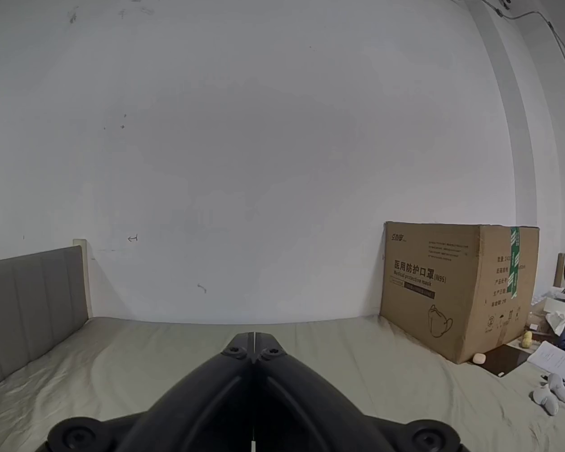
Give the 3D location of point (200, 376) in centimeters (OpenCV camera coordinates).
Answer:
(-2.6, 5.0, 7.2)

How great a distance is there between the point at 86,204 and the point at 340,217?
4.163ft

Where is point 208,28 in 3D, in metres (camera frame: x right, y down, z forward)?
(-0.382, -1.100, 1.095)

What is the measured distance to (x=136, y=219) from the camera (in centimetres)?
106.2

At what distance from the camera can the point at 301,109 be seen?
47.22 inches

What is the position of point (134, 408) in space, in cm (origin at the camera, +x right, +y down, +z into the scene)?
(-36.2, 47.0, 46.6)

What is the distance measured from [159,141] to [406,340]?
4.695 ft

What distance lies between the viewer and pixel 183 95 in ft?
3.565

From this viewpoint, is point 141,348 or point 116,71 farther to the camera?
point 116,71

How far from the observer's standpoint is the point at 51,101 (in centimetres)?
92.5

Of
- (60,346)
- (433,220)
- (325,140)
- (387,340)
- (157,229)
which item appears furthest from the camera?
(433,220)

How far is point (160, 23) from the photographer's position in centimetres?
103.9

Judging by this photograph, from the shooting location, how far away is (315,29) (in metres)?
1.207

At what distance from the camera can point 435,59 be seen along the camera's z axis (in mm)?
1355

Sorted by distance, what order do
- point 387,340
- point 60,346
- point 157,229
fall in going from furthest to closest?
point 157,229
point 387,340
point 60,346

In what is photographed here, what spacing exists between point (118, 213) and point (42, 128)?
750mm

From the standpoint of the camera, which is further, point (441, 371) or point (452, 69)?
point (452, 69)

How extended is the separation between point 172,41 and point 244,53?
41.3cm

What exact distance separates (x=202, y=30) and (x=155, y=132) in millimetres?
653

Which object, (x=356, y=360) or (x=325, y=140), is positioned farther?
(x=325, y=140)

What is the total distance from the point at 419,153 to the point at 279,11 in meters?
1.179

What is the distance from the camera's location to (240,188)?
1.154 meters

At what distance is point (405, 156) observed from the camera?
131.6cm
